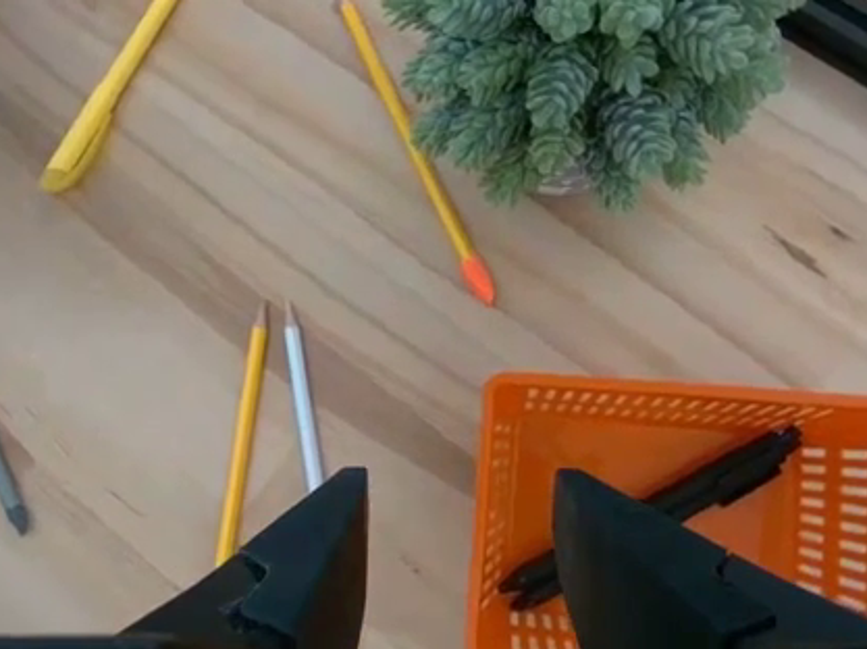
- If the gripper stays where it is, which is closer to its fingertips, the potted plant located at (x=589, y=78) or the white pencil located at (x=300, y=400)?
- the potted plant
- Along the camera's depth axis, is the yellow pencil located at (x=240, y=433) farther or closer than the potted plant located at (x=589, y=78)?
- farther
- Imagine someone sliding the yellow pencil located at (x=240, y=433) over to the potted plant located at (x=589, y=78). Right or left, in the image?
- right
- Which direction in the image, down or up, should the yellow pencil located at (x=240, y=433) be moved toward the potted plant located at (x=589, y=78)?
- up
